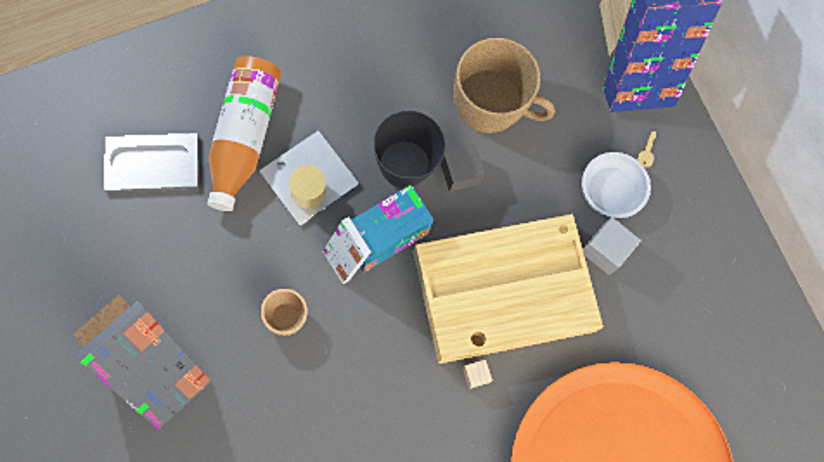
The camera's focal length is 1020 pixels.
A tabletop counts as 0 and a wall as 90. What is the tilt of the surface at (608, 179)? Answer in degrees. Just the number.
0
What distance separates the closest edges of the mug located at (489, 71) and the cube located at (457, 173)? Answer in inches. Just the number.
1
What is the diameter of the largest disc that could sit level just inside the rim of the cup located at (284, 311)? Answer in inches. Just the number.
2
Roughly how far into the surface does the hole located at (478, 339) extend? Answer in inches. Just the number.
1
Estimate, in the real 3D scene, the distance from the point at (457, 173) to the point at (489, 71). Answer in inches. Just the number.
6
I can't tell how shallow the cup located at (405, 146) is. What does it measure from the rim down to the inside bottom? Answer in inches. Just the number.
3
